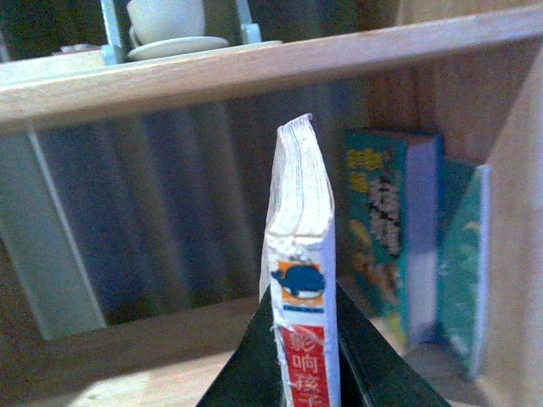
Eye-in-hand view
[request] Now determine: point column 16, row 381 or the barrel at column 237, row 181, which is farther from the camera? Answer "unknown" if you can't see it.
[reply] unknown
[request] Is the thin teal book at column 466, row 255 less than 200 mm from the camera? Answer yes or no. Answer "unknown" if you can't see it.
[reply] no
